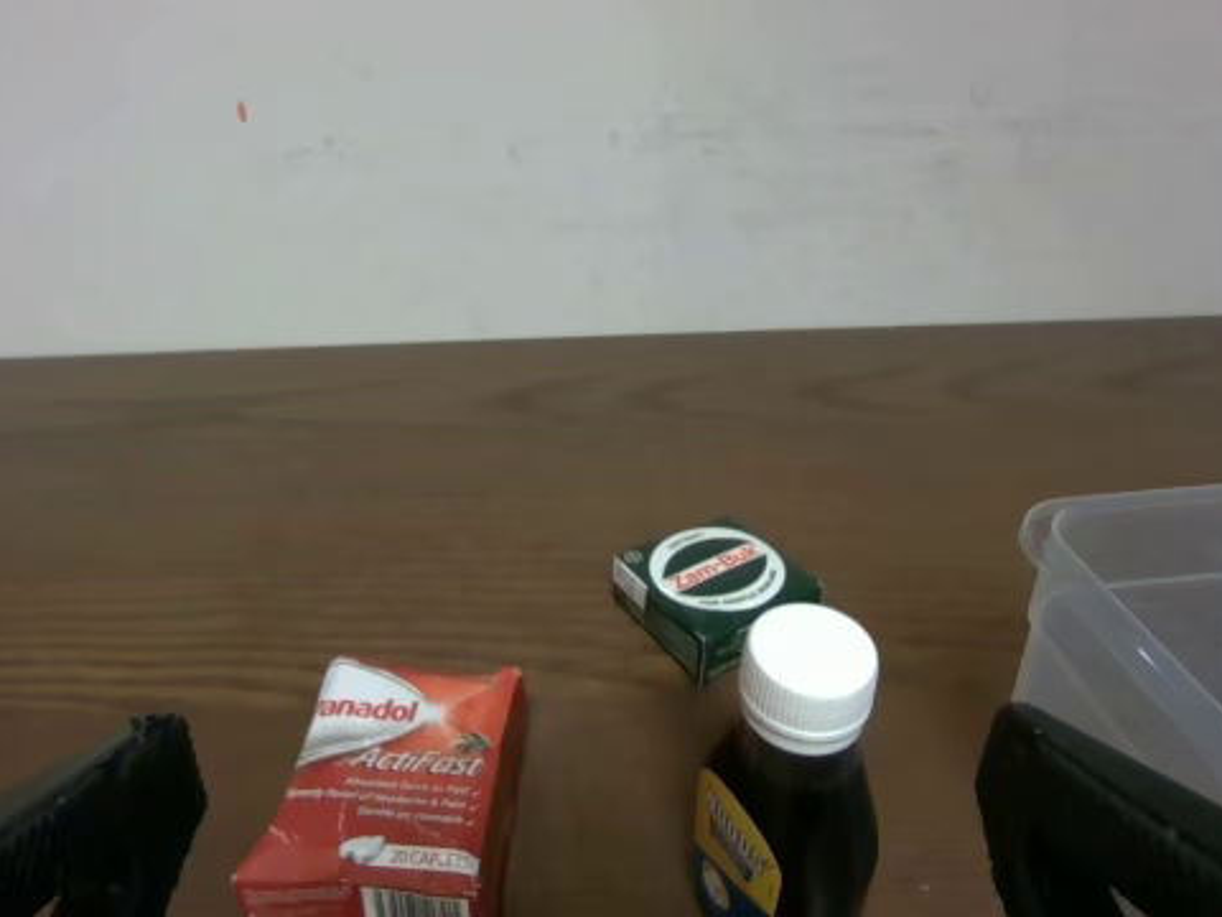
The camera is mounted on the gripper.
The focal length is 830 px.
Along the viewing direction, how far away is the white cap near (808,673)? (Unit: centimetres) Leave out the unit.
18.2
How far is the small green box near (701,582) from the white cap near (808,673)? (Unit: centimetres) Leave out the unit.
15.8
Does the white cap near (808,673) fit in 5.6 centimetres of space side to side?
yes
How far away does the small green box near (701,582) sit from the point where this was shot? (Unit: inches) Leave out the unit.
13.4
